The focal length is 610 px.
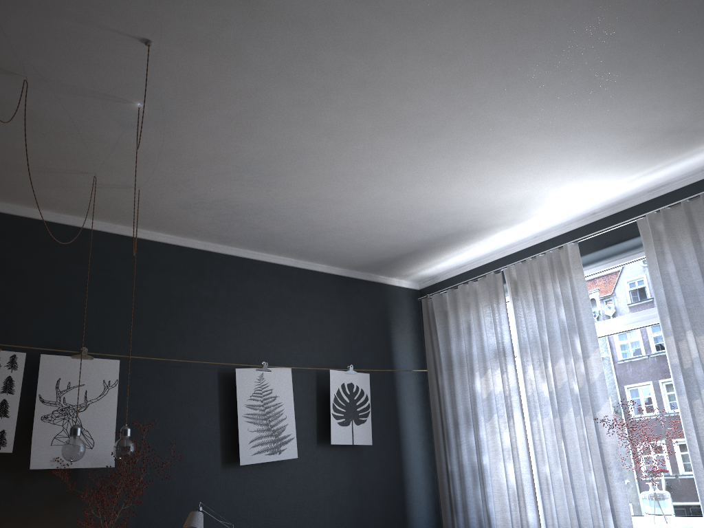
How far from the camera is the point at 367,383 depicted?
4988mm

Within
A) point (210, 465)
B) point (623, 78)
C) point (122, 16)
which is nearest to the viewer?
point (122, 16)

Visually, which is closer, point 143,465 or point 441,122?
point 441,122

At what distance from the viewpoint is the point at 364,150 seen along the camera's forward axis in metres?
3.41

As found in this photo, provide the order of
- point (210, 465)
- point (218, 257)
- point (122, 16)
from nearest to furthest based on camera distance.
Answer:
1. point (122, 16)
2. point (210, 465)
3. point (218, 257)

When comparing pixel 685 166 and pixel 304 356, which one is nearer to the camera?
pixel 685 166

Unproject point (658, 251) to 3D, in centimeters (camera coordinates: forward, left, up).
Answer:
(384, -193, 14)

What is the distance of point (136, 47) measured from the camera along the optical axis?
8.24 ft

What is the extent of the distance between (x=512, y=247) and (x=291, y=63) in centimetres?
291

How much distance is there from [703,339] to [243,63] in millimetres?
2980

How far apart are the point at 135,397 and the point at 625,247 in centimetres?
352

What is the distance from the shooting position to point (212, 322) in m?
4.41

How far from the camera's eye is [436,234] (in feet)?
15.3

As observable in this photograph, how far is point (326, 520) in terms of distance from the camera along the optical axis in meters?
4.51

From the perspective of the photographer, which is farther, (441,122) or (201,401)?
(201,401)

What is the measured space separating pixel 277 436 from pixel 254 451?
0.21m

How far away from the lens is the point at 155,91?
2.80 m

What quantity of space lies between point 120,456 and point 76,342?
3.23ft

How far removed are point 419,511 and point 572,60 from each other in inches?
148

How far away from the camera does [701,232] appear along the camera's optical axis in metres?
3.70

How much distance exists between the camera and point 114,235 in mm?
4150

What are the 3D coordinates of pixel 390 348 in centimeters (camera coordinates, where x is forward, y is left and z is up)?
(541, -34, -66)

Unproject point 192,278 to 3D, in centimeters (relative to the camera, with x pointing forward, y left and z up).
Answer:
(442, 115, -4)
